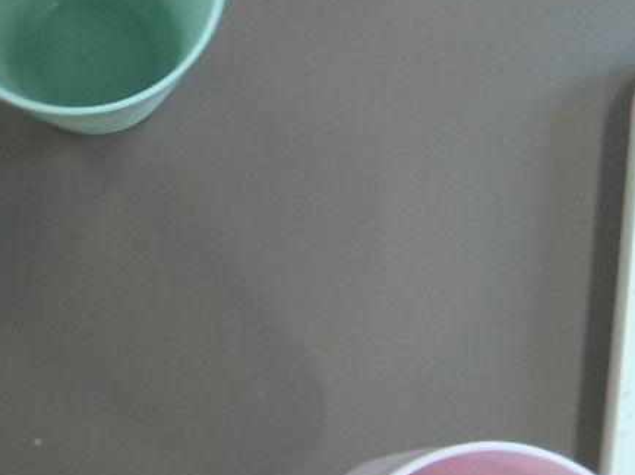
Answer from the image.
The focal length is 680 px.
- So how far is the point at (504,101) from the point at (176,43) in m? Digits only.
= 0.139
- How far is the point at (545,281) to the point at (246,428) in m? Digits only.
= 0.139
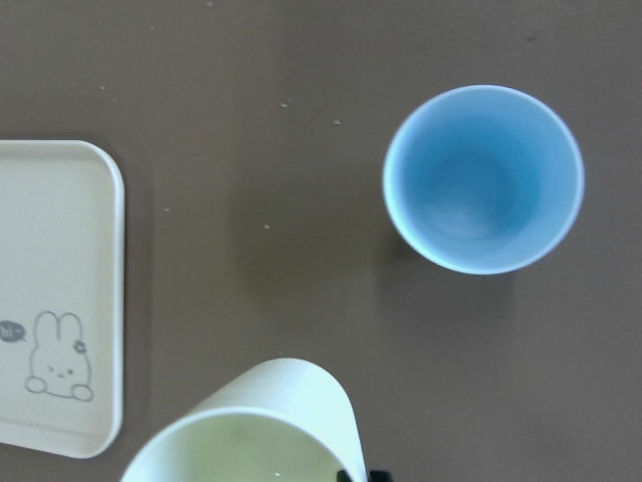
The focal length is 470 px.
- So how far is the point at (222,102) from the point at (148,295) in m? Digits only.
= 0.141
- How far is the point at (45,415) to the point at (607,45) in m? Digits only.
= 0.445
